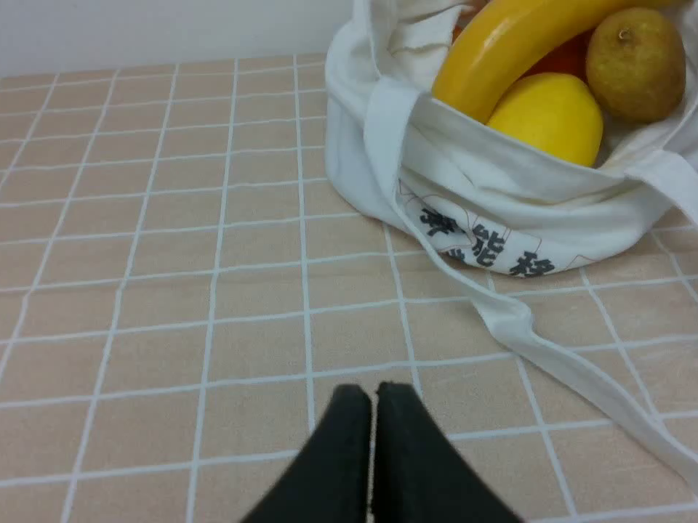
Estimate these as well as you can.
In this image, the depth of point [472, 385] is roughly 0.29 m.
Point [375, 45] sits 0.32 m from the camera.
Depth comparison of point [389, 28] and point [659, 189]: the farther is point [389, 28].
Looking through the camera, point [633, 48] is about 0.32 m away.
